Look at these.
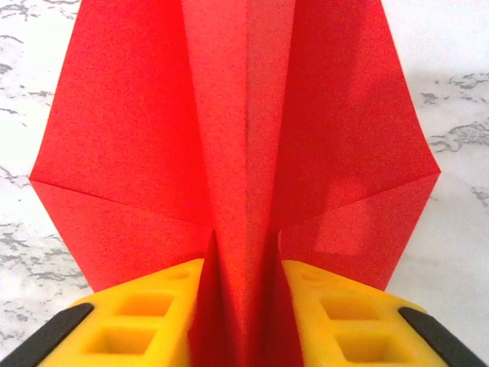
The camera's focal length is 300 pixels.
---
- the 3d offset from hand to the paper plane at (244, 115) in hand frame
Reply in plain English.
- Looks like 1 millimeter left, 54 millimeters up and 6 millimeters back.
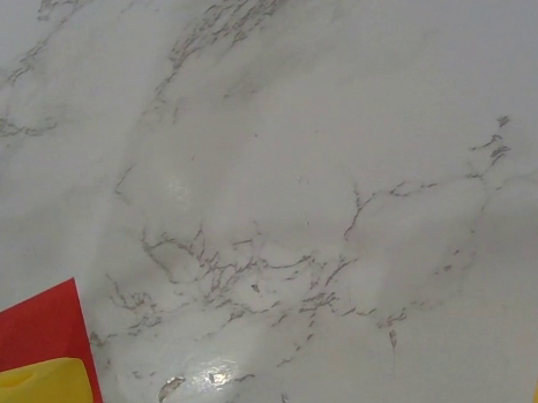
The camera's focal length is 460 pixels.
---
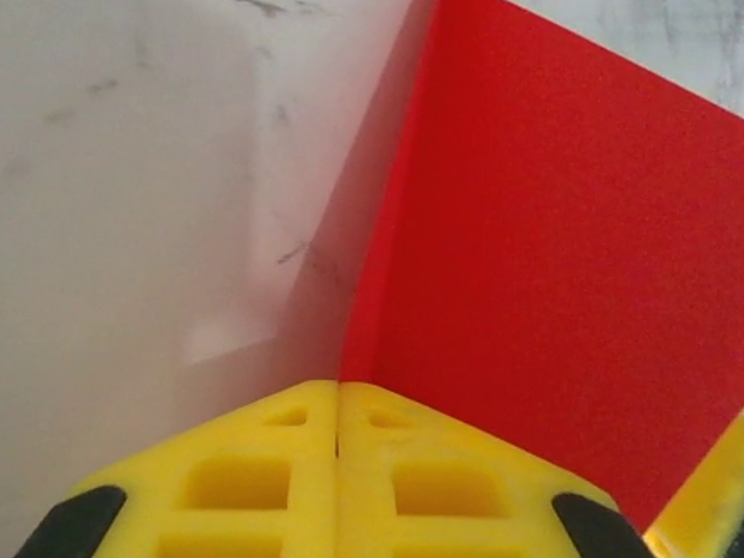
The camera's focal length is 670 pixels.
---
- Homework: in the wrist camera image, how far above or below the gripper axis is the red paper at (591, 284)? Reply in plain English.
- A correction of 2 millimeters up.
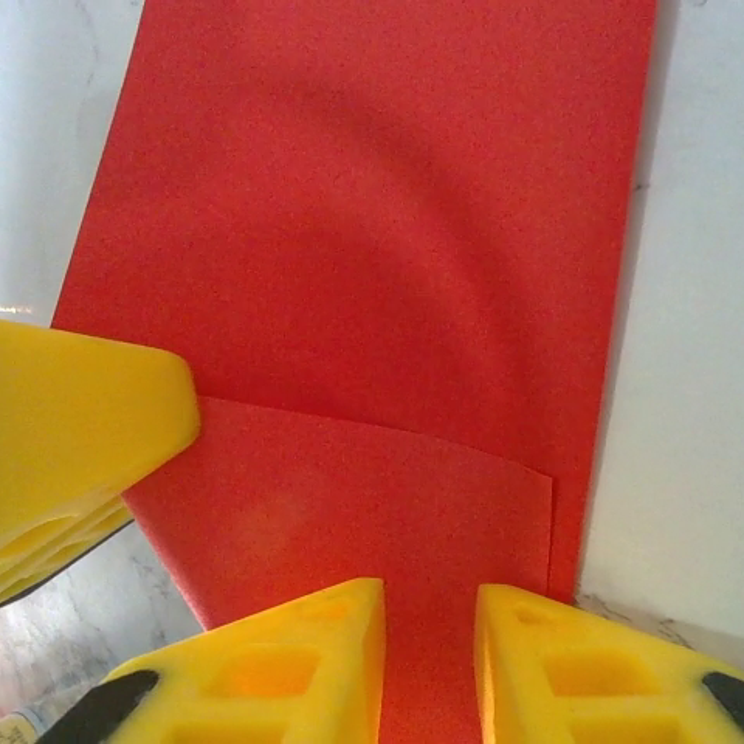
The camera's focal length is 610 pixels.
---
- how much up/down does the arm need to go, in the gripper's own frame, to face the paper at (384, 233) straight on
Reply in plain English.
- Offset is 52 millimeters up.
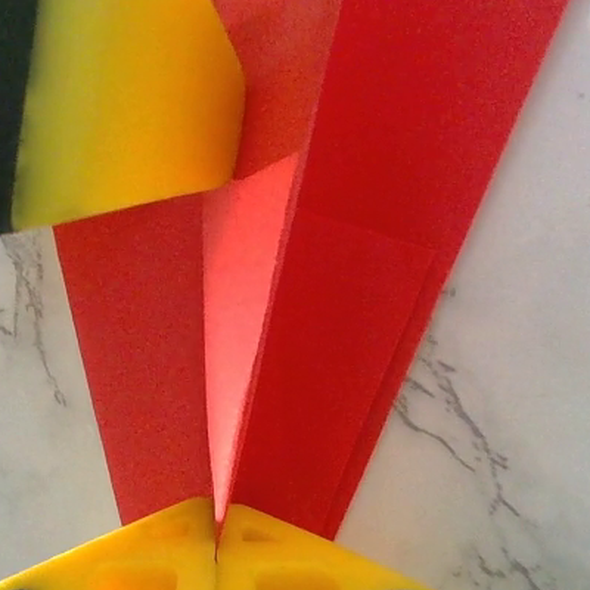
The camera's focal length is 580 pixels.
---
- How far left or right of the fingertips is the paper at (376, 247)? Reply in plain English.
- 23 millimeters right or so.
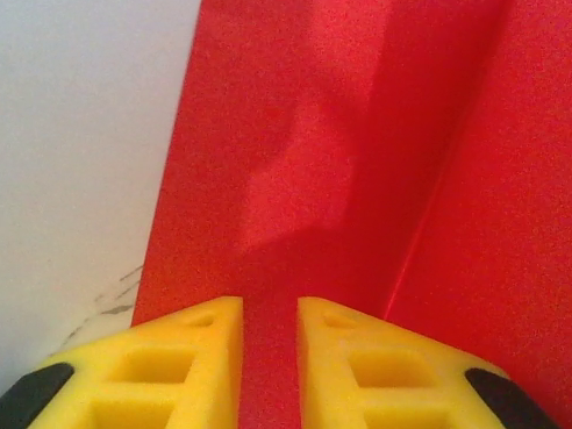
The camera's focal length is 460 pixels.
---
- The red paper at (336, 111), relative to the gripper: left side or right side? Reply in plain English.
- I'd say right.
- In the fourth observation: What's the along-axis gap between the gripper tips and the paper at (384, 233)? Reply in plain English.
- Roughly 28 millimeters.
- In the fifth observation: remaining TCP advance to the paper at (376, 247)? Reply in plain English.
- Roughly 13 millimeters ahead of the tips.
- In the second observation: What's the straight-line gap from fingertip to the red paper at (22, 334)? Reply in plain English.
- Around 177 millimeters, I'd say.
